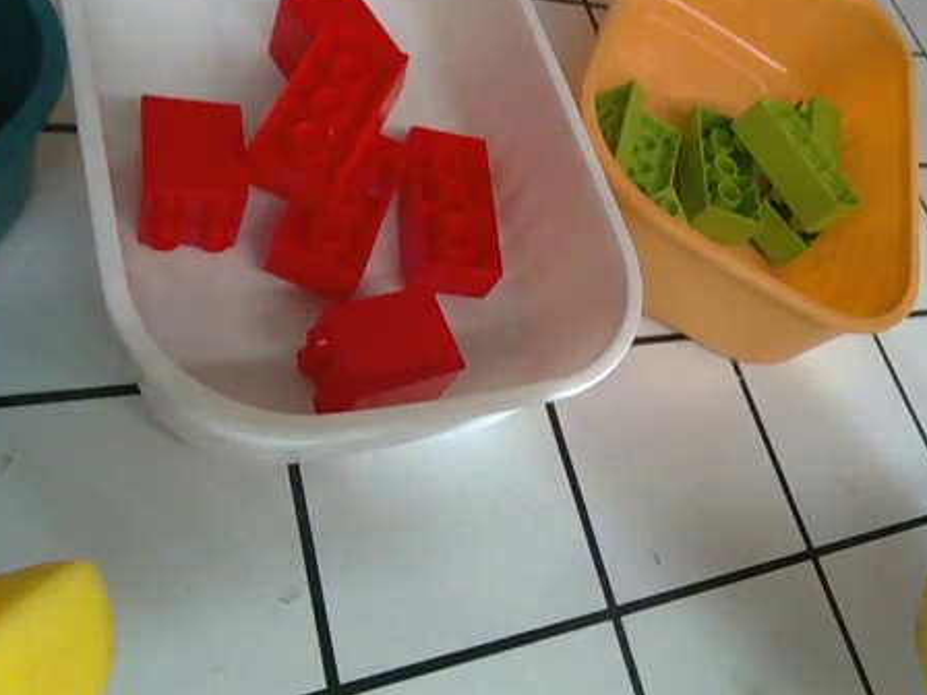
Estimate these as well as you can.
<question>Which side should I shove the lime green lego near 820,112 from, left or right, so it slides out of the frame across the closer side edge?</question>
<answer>left</answer>
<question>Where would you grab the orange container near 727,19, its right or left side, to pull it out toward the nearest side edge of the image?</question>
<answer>right</answer>
